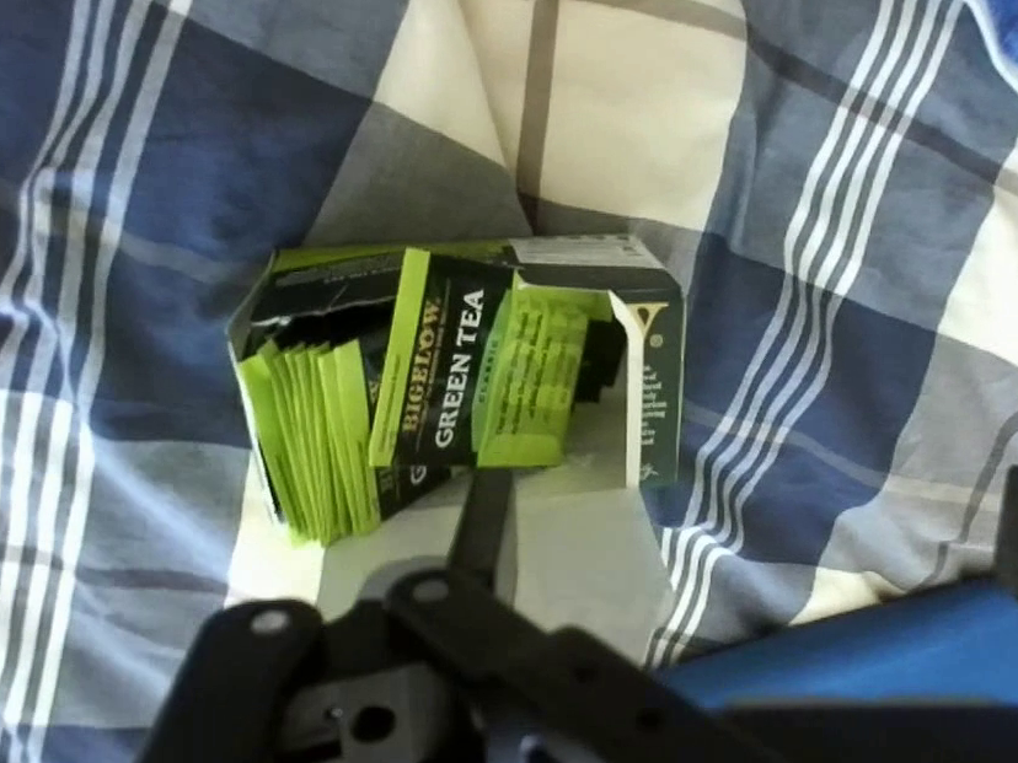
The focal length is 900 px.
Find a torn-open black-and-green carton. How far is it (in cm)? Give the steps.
Pixel: (469, 354)
Endpoints: (243, 399), (682, 377)
Apparent span = √((682 - 243)² + (399 - 377)²) = 440 px
Real span ≈ 13.3 cm
Distance from the camera = focal length × real span / apparent span = 900 × 13.3 / 440 = 27.2 cm
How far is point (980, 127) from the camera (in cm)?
39.2
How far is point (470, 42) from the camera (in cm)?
30.4
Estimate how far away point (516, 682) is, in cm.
9.0
